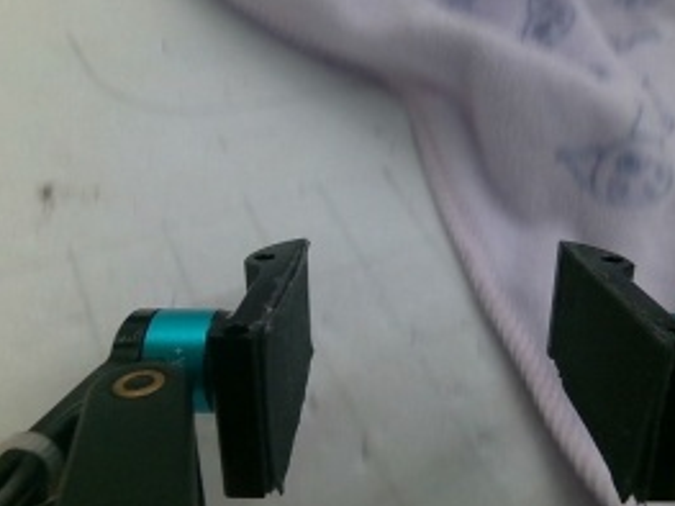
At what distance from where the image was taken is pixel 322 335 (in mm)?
122

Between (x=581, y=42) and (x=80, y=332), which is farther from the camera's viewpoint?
(x=581, y=42)

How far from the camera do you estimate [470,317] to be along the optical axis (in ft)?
0.433

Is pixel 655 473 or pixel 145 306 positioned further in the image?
pixel 145 306

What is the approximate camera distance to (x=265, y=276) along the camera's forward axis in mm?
85

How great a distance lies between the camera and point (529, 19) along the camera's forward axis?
0.191m

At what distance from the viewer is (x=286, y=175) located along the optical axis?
0.145 m

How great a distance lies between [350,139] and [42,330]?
0.089 metres

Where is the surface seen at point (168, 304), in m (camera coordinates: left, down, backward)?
(0.035, 0.011, -0.119)

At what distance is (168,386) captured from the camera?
67mm

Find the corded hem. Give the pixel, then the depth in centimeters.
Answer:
[473,255], 14.2 centimeters

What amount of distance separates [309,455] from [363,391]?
1.7cm

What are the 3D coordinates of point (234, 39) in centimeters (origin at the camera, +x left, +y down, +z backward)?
(3.1, -6.4, -17.0)

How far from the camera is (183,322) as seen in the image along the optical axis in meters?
0.079

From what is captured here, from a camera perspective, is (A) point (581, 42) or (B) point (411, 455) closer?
(B) point (411, 455)

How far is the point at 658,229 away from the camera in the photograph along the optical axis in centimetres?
16.1

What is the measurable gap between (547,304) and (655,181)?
6.9 cm

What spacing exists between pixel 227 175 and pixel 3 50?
0.222 ft
